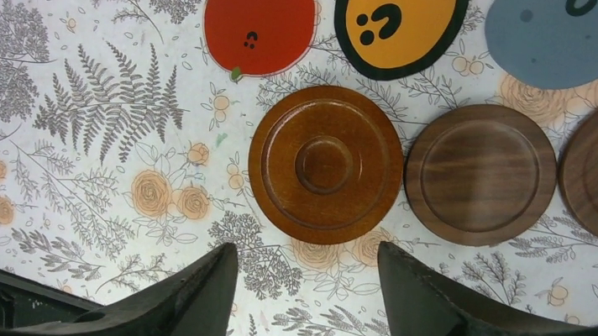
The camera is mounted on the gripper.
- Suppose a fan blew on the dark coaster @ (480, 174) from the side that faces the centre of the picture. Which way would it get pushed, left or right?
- right
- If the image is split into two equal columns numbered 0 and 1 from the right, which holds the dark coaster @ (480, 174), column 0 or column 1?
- column 0
